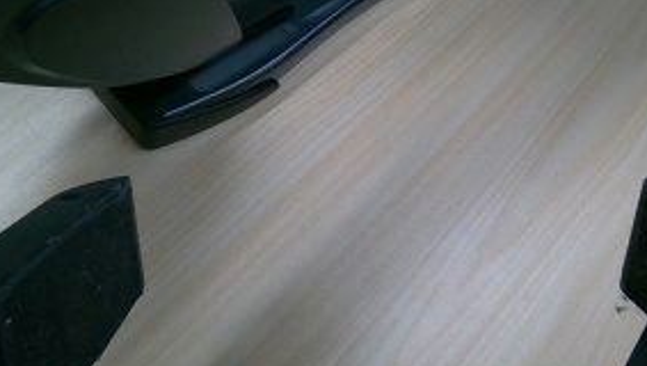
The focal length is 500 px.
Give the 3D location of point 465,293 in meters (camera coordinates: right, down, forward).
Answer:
(0.050, 0.039, 0.172)

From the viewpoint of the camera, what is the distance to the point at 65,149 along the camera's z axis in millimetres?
157

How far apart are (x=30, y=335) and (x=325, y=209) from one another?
0.375 feet

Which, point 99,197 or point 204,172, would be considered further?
point 204,172

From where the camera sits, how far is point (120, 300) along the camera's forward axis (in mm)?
87

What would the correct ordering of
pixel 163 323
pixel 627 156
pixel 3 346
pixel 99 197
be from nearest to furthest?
pixel 3 346
pixel 99 197
pixel 163 323
pixel 627 156

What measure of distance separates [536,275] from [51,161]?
17.0 cm

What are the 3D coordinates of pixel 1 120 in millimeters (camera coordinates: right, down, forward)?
(-98, -19, 156)

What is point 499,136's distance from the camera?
0.650 ft

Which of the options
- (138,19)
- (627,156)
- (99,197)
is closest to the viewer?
(99,197)

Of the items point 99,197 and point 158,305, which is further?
point 158,305

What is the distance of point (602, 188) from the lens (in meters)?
0.202

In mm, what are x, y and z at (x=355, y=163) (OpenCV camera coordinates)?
(12, -7, 179)

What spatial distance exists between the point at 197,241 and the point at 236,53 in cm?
6.2

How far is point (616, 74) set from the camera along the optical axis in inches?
8.90

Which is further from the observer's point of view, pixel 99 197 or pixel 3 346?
pixel 99 197

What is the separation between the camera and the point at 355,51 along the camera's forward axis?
19.5 cm

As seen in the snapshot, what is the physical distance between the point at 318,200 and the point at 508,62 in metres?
0.108

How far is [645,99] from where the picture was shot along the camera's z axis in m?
0.226

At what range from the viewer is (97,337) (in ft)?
0.261

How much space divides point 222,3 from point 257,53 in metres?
0.050

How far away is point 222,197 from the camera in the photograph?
6.44 inches
